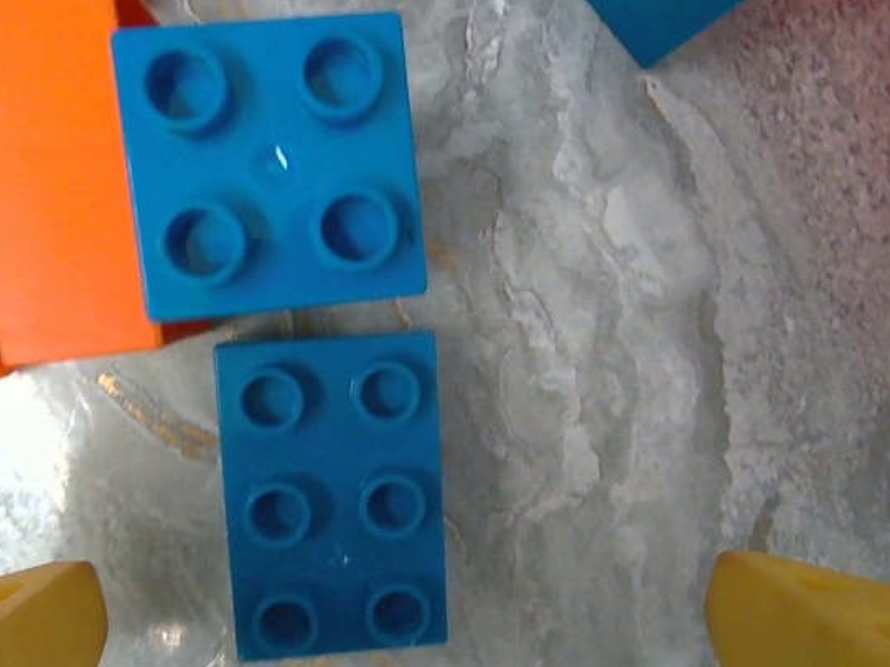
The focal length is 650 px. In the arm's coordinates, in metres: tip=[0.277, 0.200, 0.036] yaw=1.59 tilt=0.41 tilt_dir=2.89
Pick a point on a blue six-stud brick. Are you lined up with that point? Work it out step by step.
Blue six-stud brick: at (332, 496)
Spot straight below the gripper: (406, 588)
Offset right in the picture ≈ -0.010 m
Offset up in the picture ≈ 0.014 m
Picture right, in the arm's axes = (cos(yaw), sin(yaw)) = (cos(1.59), sin(1.59)) = (-0.019, 1.000)
Picture up, in the arm's axes = (-sin(yaw), cos(yaw)) = (-1.000, -0.019)
Move = offset right · picture right + offset up · picture up = -0.010 · (-0.019, 1.000) + 0.014 · (-1.000, -0.019) = (-0.014, -0.010) m
New position = tip + move = (0.277, 0.200) + (-0.014, -0.010) = (0.263, 0.190) m
Length of the move = √((-0.014)² + (-0.010)²) = 0.017 m
Lined up (within 0.02 m)? 0.017 < 0.02, so yes
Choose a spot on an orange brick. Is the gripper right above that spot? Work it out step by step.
Orange brick: at (35, 147)
Spot straight below the gripper: (406, 588)
Offset right in the picture ≈ -0.044 m
Offset up in the picture ≈ 0.060 m
Picture right, in the arm's axes = (cos(yaw), sin(yaw)) = (cos(1.59), sin(1.59)) = (-0.019, 1.000)
Picture up, in the arm's axes = (-sin(yaw), cos(yaw)) = (-1.000, -0.019)
Move = offset right · picture right + offset up · picture up = -0.044 · (-0.019, 1.000) + 0.060 · (-1.000, -0.019) = (-0.059, -0.045) m
New position = tip + move = (0.277, 0.200) + (-0.059, -0.045) = (0.218, 0.155) m
Length of the move = √((-0.059)² + (-0.045)²) = 0.074 m
Lined up (within 0.02 m)? 0.074 ≥ 0.02, so no
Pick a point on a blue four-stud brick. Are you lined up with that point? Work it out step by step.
Blue four-stud brick: at (271, 163)
Spot straight below the gripper: (406, 588)
Offset right in the picture ≈ -0.016 m
Offset up in the picture ≈ 0.056 m
Picture right, in the arm's axes = (cos(yaw), sin(yaw)) = (cos(1.59), sin(1.59)) = (-0.019, 1.000)
Picture up, in the arm's axes = (-sin(yaw), cos(yaw)) = (-1.000, -0.019)
Move = offset right · picture right + offset up · picture up = -0.016 · (-0.019, 1.000) + 0.056 · (-1.000, -0.019) = (-0.056, -0.017) m
New position = tip + move = (0.277, 0.200) + (-0.056, -0.017) = (0.221, 0.183) m
Length of the move = √((-0.056)² + (-0.017)²) = 0.059 m
Lined up (within 0.02 m)? 0.059 ≥ 0.02, so no
